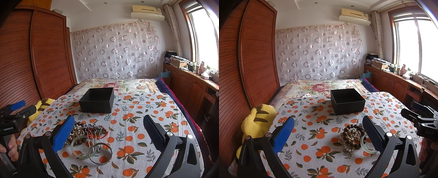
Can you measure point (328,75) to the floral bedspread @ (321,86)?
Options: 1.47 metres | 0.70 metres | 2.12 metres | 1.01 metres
1.01 metres

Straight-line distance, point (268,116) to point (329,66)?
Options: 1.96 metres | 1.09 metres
1.96 metres

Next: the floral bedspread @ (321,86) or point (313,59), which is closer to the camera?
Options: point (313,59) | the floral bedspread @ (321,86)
the floral bedspread @ (321,86)

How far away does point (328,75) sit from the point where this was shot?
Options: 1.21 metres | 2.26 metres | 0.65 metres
2.26 metres

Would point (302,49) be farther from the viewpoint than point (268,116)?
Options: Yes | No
Yes

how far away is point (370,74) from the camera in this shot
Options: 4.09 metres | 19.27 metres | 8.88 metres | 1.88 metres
1.88 metres

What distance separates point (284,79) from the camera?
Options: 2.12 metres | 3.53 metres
2.12 metres

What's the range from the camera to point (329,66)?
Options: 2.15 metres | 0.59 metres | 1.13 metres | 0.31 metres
2.15 metres

